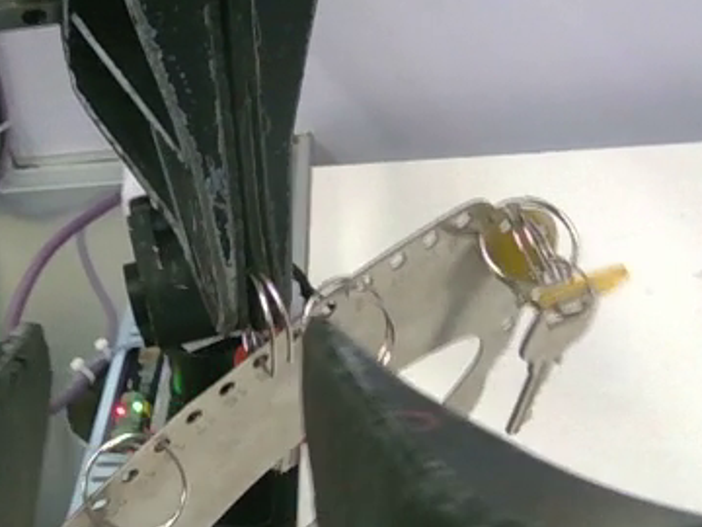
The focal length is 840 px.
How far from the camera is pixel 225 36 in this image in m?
0.158

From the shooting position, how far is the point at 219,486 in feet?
0.545

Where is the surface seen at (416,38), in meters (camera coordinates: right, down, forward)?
(0.050, -0.185, 0.709)

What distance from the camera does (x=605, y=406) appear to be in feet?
1.665

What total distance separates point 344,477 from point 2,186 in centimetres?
70.9

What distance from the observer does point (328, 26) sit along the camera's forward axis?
70.1 centimetres

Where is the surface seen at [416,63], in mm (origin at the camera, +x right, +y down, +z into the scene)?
(51, -168, 724)

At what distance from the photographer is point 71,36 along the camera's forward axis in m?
0.180

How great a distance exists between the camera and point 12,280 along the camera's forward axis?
62.4cm

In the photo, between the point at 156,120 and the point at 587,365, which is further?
the point at 587,365

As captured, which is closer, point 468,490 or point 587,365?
point 468,490

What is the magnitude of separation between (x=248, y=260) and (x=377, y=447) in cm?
8.8

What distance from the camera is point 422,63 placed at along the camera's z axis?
2.375 feet

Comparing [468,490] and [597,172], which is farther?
[597,172]

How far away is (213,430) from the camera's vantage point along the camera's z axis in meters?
0.167

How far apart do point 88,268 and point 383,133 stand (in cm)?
29.0

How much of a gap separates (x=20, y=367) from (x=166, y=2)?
0.074m

